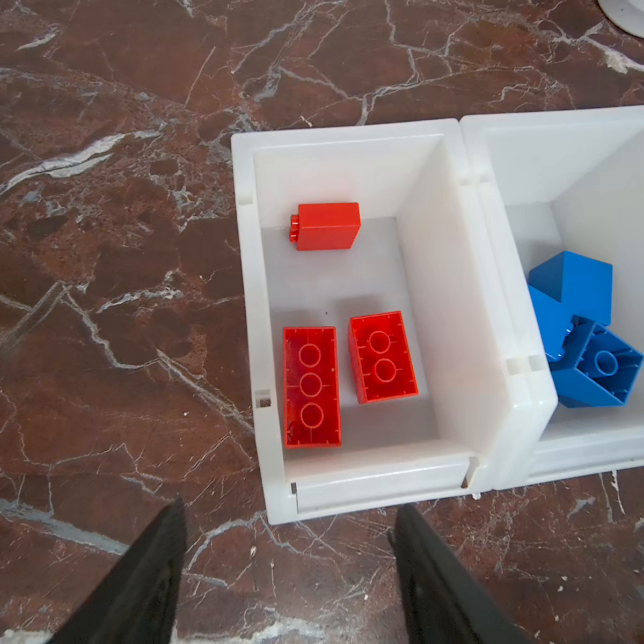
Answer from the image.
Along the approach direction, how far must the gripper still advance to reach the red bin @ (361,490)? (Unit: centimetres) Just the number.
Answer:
6.5
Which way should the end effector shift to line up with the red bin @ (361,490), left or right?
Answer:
right
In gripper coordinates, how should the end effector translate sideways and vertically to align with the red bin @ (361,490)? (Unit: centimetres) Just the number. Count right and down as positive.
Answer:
(3.8, 6.6)
